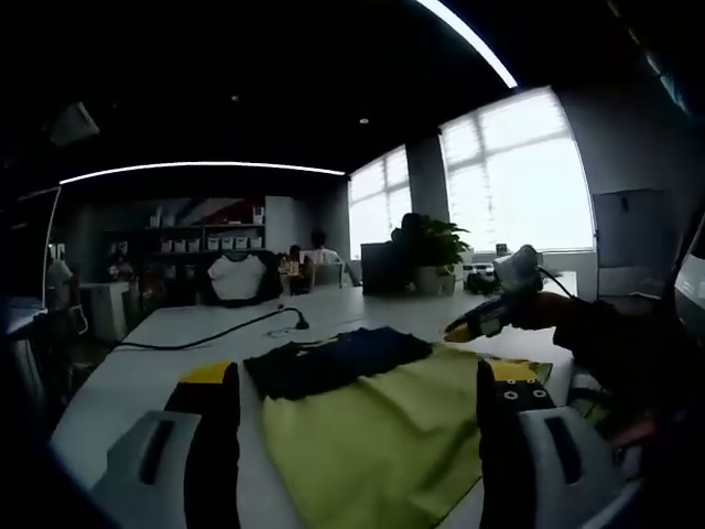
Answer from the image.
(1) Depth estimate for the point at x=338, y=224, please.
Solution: approximately 501cm
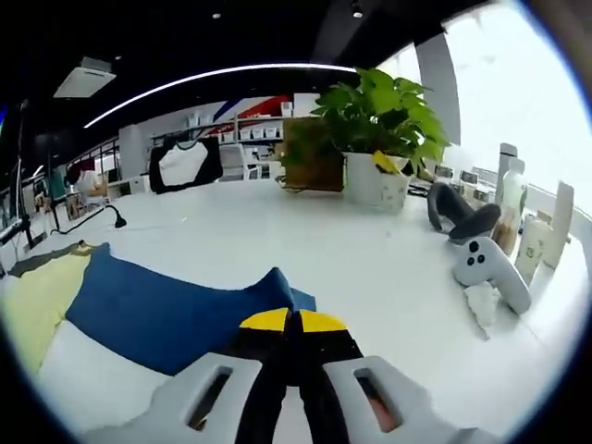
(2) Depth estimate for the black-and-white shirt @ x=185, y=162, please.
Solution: approximately 94cm
